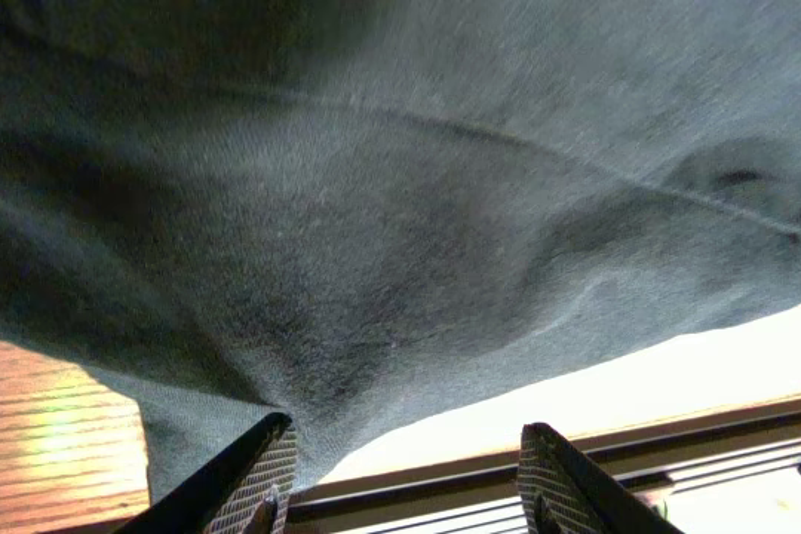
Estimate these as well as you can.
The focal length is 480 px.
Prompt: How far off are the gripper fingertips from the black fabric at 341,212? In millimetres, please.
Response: 47 mm

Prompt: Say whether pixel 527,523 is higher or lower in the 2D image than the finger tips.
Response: lower

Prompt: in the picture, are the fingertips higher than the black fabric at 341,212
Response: no

